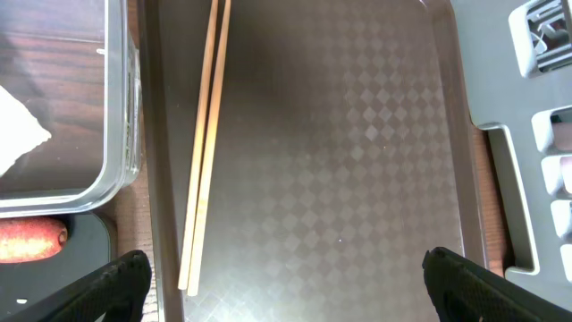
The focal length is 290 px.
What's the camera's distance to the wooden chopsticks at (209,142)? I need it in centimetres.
The distance from the camera to the wooden chopsticks at (209,142) is 23.0 cm.

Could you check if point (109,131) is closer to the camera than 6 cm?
No

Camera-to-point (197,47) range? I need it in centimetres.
Seen from the camera, point (197,47) lies at a depth of 23.6 cm.

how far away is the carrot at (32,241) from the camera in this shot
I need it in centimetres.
The distance between the lens and the carrot at (32,241) is 17.7 cm.

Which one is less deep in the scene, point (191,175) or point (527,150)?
Of point (527,150) and point (191,175), the one nearer the lens is point (191,175).

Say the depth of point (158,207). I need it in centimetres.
The camera sees point (158,207) at a depth of 21.6 cm.

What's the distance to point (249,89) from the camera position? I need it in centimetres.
Point (249,89) appears at a camera distance of 24.6 cm.

